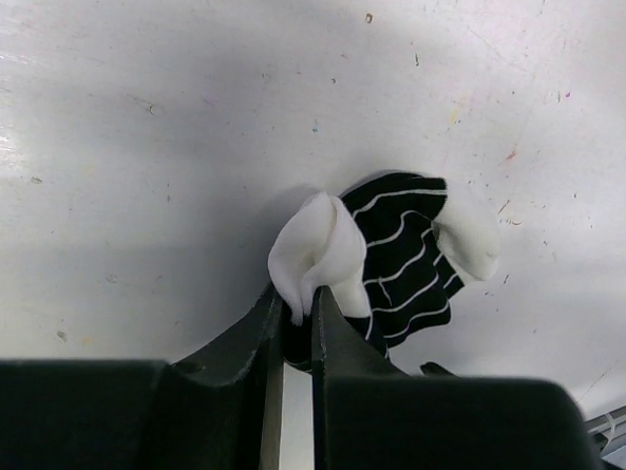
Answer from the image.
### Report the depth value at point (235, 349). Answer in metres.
0.086 metres

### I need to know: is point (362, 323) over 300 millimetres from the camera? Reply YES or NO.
NO

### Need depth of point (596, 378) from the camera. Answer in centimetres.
38.8 centimetres

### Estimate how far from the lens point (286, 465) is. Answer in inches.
8.5 inches

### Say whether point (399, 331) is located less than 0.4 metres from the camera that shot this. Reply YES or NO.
YES

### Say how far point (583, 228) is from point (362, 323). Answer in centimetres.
18.7 centimetres

